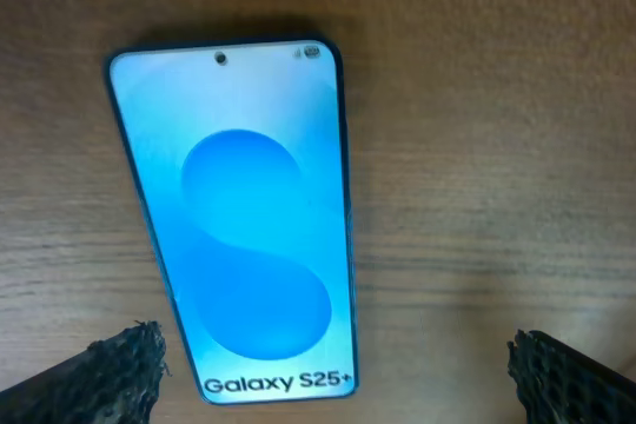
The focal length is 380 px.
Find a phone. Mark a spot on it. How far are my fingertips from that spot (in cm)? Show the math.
Where the fingertips would meet: pixel (340, 348), depth ≈ 9.5 cm
Phone: pixel (230, 107), depth ≈ 12.4 cm
Forward = object depth − fingertip depth = 12.4 − 9.5 = 2.9 cm
Right of the fingertips ≈ -3.6 cm
Down from the fingertips ≈ -6.8 cm
Total distance = √(forward² + right² + down²) = √(2.9² + (-3.6)² + (-6.8)²) = 8.2 cm
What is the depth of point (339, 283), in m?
0.154
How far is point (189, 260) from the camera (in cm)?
14.6
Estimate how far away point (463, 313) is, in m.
0.176
